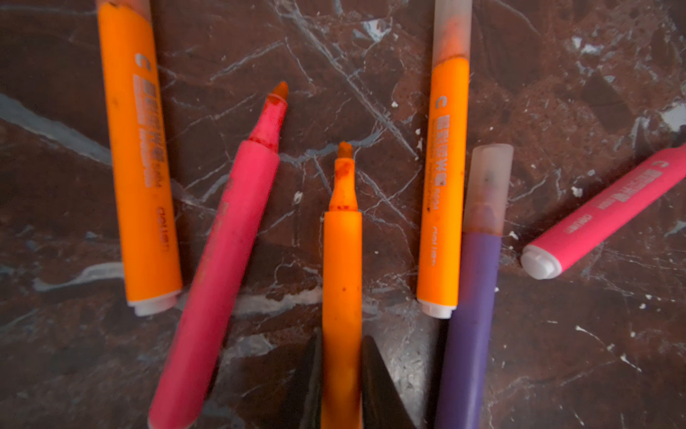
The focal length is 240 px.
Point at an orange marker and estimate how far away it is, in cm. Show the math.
Location: (341, 311)
Edge pixels: (322, 285), (361, 285)
Size in pixels = 361 - 322 = 39 px
True size ≈ 1.4 cm
Depth = focal length × true size / size in pixels = 240 × 1.4 / 39 = 8.6 cm
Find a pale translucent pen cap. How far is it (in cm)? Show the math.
Location: (491, 157)
Edge pixels: (482, 232), (494, 144)
Size in pixels = √((494 - 482)² + (232 - 144)²) = 89 px
True size ≈ 3.5 cm
Depth = focal length × true size / size in pixels = 240 × 3.5 / 89 = 9.4 cm
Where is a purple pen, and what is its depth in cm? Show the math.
Location: (465, 359)
Edge pixels: (459, 285), (494, 289)
Size in pixels = √((494 - 459)² + (289 - 285)²) = 35 px
True size ≈ 1.3 cm
Depth = focal length × true size / size in pixels = 240 × 1.3 / 35 = 8.9 cm
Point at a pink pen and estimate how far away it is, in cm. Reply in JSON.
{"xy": [191, 359], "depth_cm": 8.0}
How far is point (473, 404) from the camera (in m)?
0.093
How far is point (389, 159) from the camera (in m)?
0.106
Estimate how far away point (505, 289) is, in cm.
11.3
